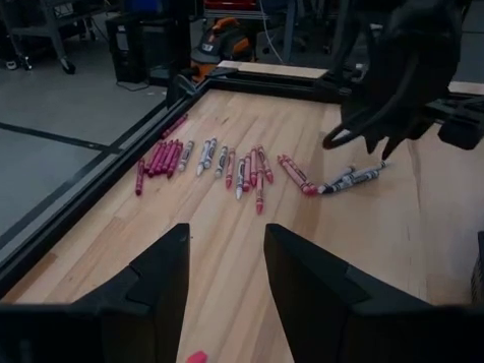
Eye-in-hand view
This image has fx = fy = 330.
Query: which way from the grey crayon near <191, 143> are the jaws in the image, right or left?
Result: Right
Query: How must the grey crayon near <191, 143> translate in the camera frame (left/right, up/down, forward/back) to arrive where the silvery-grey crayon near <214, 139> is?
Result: 3.6 centimeters right, 0.7 centimeters up, 0.1 centimeters back
